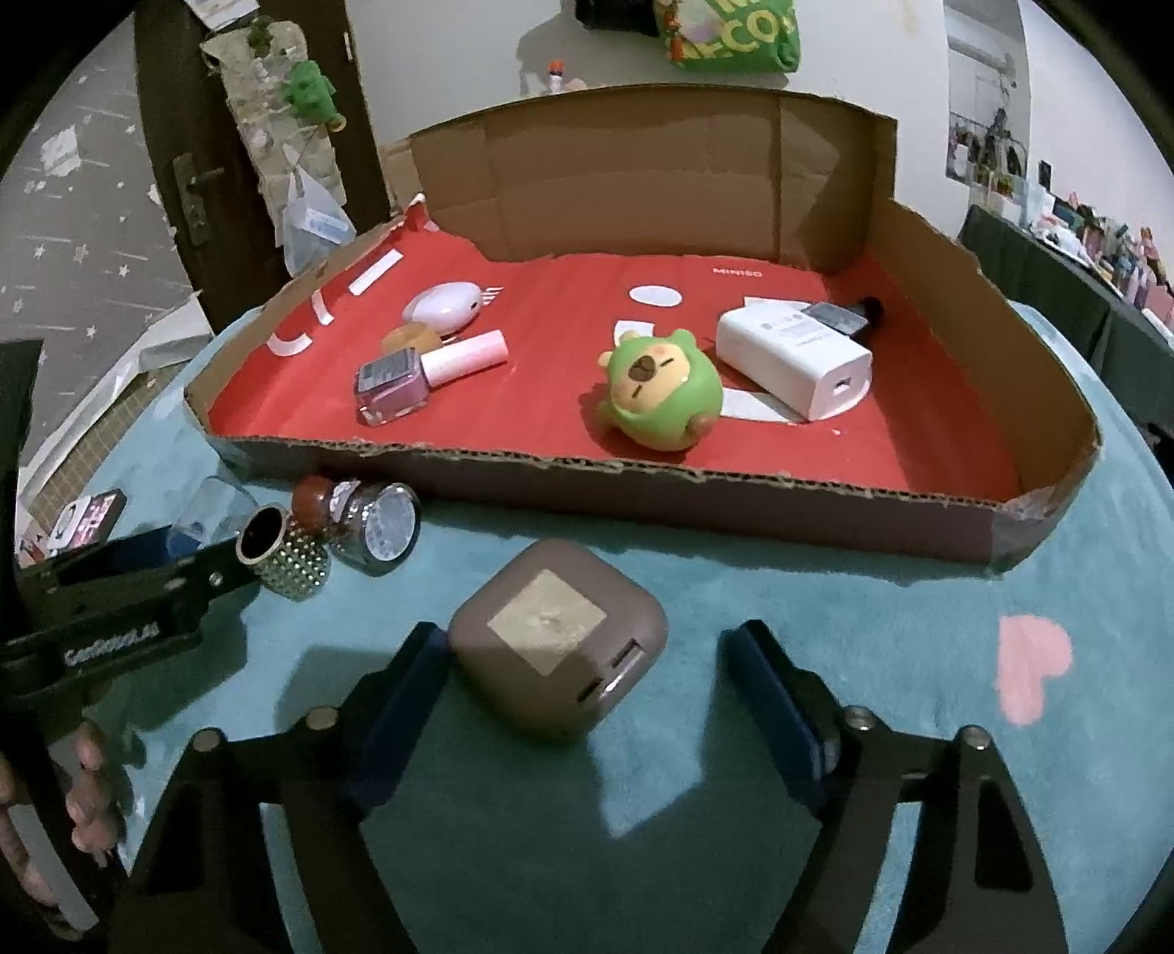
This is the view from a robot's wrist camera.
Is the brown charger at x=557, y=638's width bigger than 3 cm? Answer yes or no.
yes

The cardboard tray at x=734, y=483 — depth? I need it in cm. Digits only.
10.3

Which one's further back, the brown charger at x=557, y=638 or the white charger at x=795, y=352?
white charger

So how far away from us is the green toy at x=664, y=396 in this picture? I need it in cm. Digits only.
14.1

